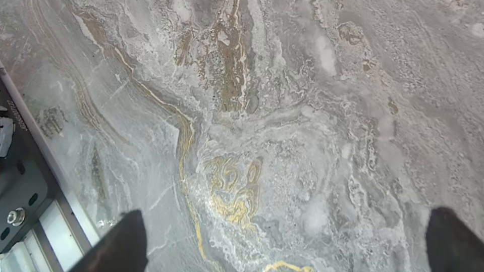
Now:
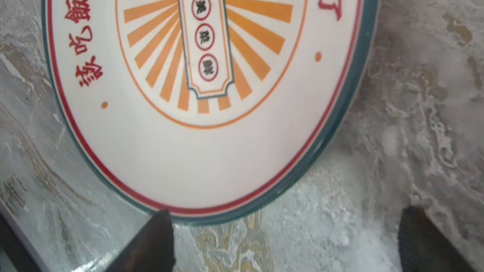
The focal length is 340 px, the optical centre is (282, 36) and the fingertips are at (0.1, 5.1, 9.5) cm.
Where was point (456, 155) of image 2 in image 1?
[376, 165]
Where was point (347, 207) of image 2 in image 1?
[313, 180]
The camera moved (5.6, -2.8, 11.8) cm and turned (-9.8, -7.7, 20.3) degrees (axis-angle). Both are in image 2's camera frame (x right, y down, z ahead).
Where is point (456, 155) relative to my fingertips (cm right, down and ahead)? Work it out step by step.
Same point in image 1: (376, 165)
Lens distortion: small, but non-square pixels can throw off triangulation
Depth ≈ 12.0 cm
Right of the camera ≈ 6.2 cm
Down from the camera ≈ 3.9 cm
From the fingertips = (right, down, depth) - fingertips = (6.2, 3.9, 12.0) - (0.1, 5.1, 9.5) = (6.1, -1.2, 2.5) cm
If I closed now, would that point be between the fingertips? no
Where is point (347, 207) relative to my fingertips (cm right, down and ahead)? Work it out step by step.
Same point in image 1: (313, 180)
Lens distortion: small
Without the rotation = (313, 180) rotated by (9.8, 7.7, -20.3) degrees = (394, 93)
Disparity in y = 93 - 207 = -114 px
Pixels from centre = 93 - 36 = 57 px
Depth = (focal length · move down - pixels from centre · move ahead) / disparity = (340 · (-2.8) - 57 · 11.8) / (-114) = (-952 - 672.6) / (-114) = -1624.6 / (-114) = 14.3 cm
Right of the camera ≈ 2.7 cm
Down from the camera ≈ 6.7 cm
From the fingertips = (right, down, depth) - fingertips = (2.7, 6.7, 14.3) - (0.1, 5.1, 9.5) = (2.6, 1.6, 4.8) cm
If I closed now, would that point be between the fingertips? no
